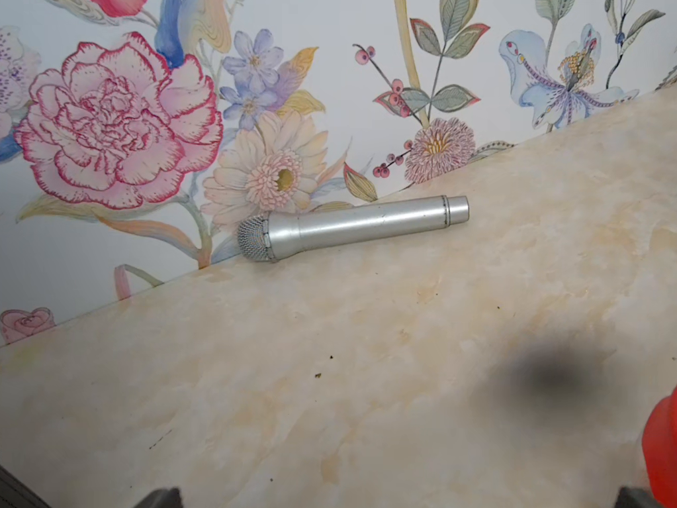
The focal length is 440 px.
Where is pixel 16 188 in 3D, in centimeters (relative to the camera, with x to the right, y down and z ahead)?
(-25.9, -4.9, 40.6)

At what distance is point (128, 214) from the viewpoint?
0.443 meters

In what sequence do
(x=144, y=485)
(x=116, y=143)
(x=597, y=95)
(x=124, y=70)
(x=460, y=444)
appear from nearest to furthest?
(x=460, y=444) < (x=144, y=485) < (x=124, y=70) < (x=116, y=143) < (x=597, y=95)

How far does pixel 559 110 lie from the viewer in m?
0.517

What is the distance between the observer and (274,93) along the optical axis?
42.0cm

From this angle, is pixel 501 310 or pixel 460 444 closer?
pixel 460 444

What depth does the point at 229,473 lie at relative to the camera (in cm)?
32.2

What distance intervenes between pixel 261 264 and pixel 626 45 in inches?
19.24

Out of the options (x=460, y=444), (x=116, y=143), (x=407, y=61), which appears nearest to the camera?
(x=460, y=444)

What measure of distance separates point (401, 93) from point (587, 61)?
23.8 centimetres

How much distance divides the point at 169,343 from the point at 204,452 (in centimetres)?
11.8

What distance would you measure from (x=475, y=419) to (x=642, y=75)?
489 mm

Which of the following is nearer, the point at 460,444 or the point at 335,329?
the point at 460,444

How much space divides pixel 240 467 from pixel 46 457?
15.8 cm

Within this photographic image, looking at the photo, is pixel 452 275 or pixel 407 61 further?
pixel 407 61

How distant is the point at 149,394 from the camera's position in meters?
0.389

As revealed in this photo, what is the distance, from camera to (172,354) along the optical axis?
0.415m

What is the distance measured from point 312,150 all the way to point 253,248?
10.8cm

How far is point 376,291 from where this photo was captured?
410mm

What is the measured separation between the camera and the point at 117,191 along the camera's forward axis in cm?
43.0

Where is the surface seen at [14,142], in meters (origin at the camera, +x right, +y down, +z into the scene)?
(-0.248, -0.081, 0.389)

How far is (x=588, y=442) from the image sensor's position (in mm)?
270

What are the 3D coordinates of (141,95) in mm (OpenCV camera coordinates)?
(-157, -121, 393)
